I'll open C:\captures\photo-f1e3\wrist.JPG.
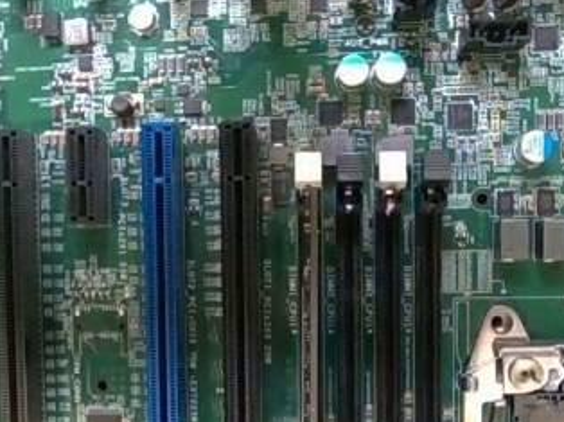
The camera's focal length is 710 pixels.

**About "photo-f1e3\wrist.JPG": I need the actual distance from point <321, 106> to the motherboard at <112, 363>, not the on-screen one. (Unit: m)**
Around 0.090 metres

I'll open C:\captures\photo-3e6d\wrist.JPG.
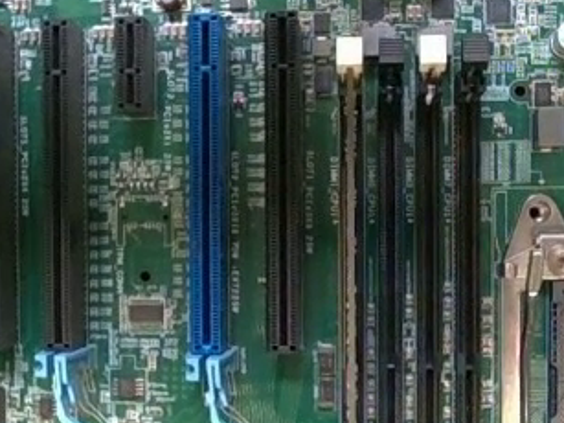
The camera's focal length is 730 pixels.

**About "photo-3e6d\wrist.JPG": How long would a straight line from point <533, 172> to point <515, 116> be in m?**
Around 0.016 metres

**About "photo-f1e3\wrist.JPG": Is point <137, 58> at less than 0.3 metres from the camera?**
Yes

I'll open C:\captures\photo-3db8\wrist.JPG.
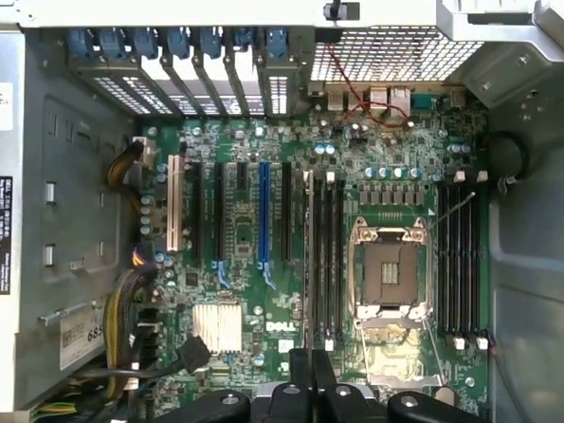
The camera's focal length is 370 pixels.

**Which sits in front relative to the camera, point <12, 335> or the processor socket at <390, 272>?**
Point <12, 335>

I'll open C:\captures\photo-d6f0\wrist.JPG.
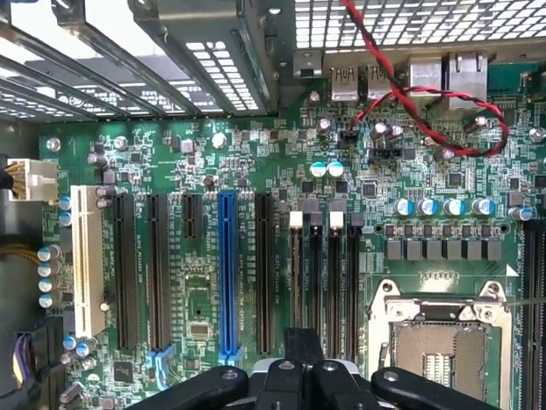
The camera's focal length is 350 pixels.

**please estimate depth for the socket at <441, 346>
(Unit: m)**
Around 0.189 metres

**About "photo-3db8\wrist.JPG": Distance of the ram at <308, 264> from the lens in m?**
Around 0.343 metres

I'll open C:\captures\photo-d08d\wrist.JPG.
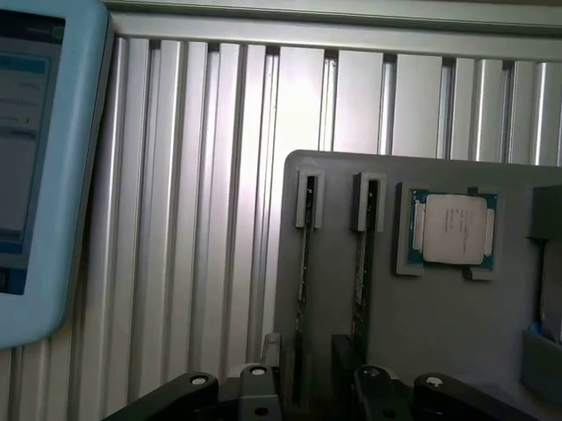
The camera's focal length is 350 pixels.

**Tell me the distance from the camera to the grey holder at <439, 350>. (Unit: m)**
Around 0.223 metres

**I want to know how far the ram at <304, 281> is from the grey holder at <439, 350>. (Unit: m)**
Around 0.100 metres

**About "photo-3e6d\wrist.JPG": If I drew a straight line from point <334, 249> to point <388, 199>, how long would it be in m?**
Around 0.020 metres

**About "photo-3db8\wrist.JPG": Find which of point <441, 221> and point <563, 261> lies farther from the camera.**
Point <441, 221>

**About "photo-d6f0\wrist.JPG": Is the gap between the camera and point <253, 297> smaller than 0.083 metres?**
No

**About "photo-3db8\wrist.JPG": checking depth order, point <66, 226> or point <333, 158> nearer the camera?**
Point <66, 226>

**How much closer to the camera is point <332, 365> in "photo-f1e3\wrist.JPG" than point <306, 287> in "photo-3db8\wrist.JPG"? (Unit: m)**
0.156 metres

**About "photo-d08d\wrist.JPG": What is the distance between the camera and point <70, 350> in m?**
Around 0.233 metres

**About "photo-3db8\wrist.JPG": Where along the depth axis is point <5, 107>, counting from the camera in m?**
Around 0.202 metres

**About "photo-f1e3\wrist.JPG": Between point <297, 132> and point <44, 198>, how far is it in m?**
Around 0.072 metres

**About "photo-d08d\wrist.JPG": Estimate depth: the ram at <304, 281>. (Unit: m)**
Around 0.220 metres

